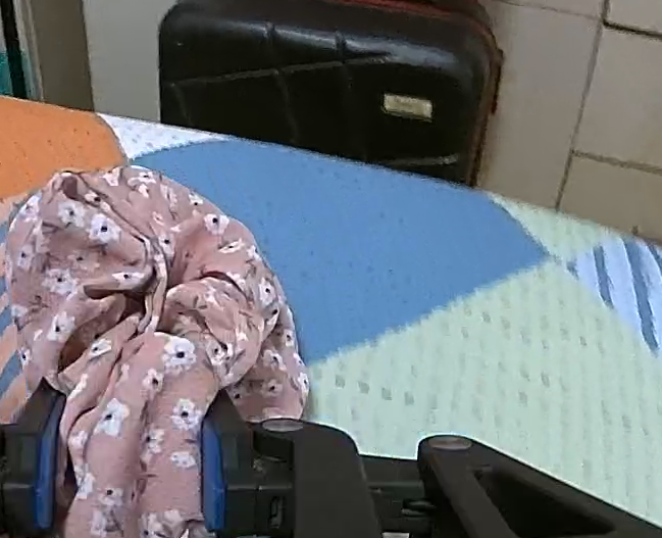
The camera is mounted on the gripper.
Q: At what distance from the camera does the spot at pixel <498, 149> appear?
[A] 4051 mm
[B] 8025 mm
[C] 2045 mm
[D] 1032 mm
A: [D] 1032 mm
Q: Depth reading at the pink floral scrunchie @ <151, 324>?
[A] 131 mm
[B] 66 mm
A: [A] 131 mm
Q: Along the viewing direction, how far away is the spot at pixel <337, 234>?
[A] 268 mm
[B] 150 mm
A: [A] 268 mm
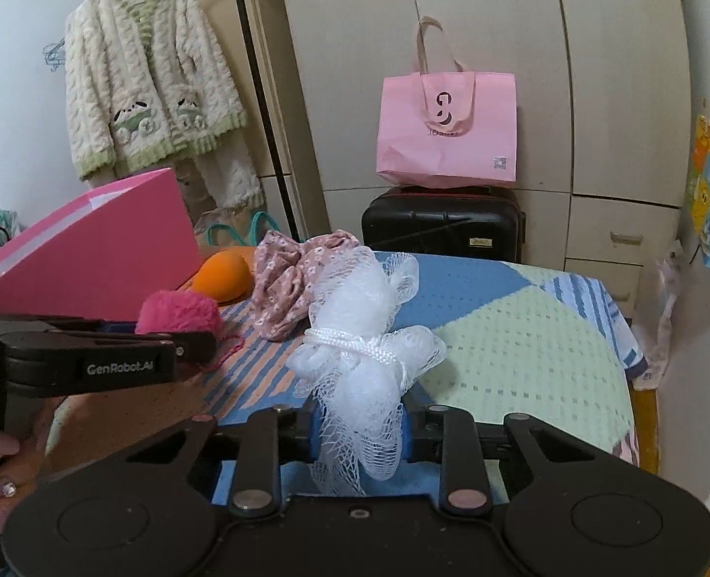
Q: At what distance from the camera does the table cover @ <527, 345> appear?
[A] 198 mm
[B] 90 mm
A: [A] 198 mm
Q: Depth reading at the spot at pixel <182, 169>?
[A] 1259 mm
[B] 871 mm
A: [A] 1259 mm
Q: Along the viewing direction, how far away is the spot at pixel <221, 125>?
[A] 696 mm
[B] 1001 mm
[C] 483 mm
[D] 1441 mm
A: [B] 1001 mm
